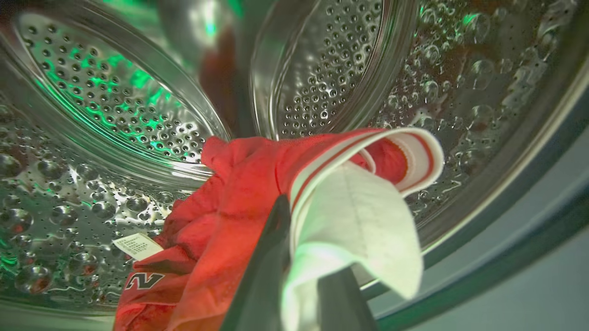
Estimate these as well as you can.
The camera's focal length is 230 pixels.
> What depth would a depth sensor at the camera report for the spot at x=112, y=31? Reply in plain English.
Roughly 24.1 cm from the viewpoint.
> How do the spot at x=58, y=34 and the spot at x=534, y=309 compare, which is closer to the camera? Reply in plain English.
The spot at x=534, y=309, I think.
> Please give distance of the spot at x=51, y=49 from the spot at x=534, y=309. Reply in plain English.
I'd say 56.6 cm.
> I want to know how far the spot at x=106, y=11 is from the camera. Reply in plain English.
It's about 22.3 cm away.
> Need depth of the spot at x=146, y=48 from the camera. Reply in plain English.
26.1 cm.
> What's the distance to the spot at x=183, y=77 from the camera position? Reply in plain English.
The spot at x=183, y=77 sits about 28.6 cm away.
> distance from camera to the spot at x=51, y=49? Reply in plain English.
Its depth is about 23.3 cm.
